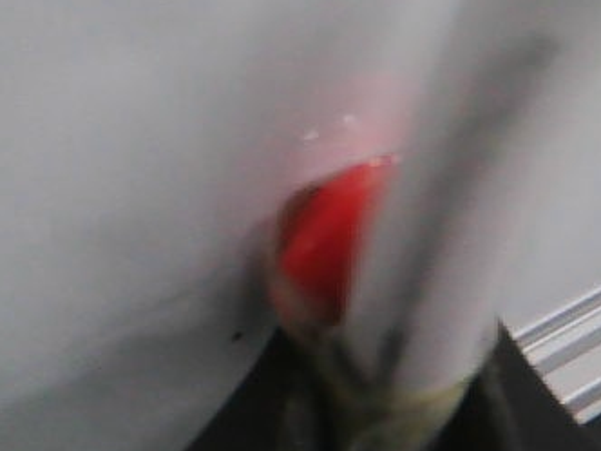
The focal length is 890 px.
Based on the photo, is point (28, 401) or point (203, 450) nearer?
point (203, 450)

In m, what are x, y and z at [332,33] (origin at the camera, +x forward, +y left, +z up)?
(0.087, -0.003, 0.019)

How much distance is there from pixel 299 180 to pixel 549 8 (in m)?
0.04

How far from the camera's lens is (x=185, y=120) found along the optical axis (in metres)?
0.09

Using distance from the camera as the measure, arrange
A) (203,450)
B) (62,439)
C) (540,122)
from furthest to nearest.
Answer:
(62,439), (540,122), (203,450)

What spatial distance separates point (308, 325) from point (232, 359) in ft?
0.10

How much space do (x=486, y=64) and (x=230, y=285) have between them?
1.67 inches

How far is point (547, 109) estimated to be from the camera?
0.10 meters

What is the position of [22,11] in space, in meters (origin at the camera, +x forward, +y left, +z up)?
(0.070, 0.021, 0.017)

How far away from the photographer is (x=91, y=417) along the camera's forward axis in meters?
0.13

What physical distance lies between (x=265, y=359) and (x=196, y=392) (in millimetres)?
38

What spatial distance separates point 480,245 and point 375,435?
0.03m

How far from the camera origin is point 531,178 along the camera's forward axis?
115mm

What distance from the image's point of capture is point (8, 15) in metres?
0.07

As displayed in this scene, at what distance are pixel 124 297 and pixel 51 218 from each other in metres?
0.02

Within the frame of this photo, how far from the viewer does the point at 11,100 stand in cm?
7.7

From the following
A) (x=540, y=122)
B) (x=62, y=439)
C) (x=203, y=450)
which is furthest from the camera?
(x=62, y=439)

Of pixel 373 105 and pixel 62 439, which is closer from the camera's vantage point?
pixel 373 105

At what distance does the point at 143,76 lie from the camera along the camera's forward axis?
8.1 centimetres

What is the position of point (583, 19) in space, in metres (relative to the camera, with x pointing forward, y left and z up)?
(0.097, -0.032, 0.023)

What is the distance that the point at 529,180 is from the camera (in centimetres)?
11.4

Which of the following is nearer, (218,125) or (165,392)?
(218,125)

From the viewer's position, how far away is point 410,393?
0.10 m
